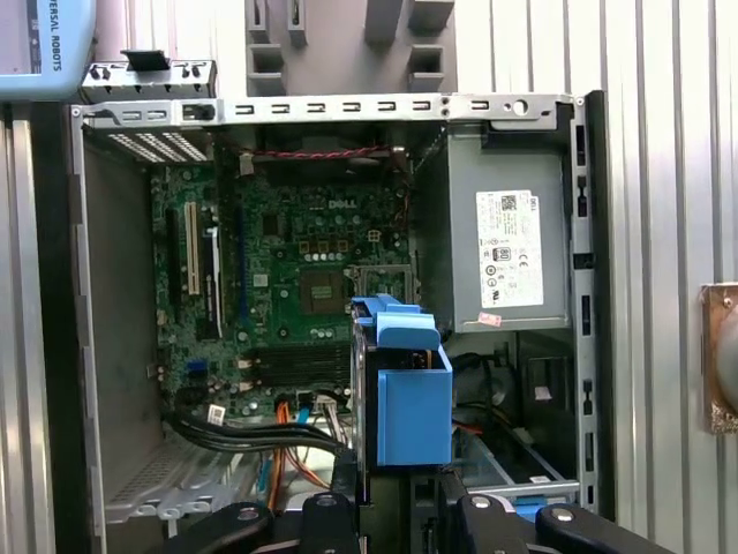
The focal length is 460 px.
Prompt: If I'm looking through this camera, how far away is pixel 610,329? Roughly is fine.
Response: ~12 inches

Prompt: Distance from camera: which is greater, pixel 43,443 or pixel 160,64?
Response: pixel 43,443

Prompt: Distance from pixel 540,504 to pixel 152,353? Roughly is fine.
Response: ~14 inches

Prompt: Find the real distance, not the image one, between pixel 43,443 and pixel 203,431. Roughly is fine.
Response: ~8 inches

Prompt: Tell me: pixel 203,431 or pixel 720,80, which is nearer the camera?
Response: pixel 203,431

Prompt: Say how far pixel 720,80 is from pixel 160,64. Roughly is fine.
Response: ~21 inches

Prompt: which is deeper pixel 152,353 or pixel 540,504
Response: pixel 152,353

